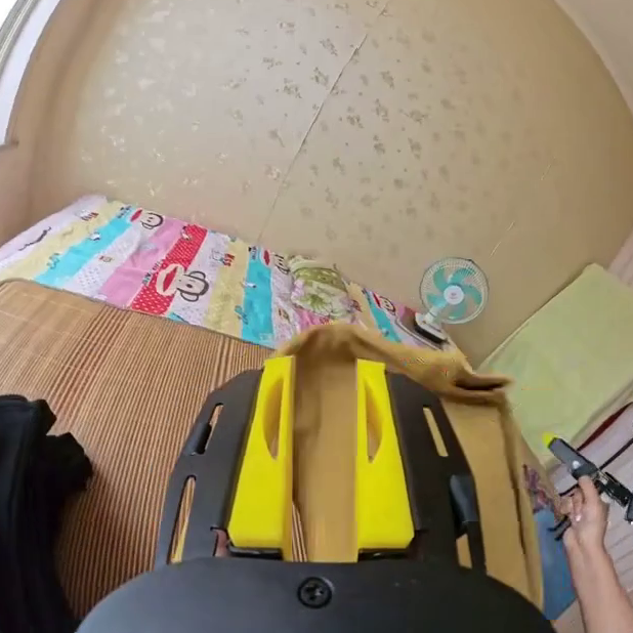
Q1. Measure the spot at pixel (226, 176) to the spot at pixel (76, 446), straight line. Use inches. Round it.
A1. 53 in

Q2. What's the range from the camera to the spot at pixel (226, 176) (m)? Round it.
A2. 1.33 m

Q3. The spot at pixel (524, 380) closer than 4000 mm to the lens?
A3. yes

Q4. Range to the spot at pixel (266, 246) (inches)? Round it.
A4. 61 in

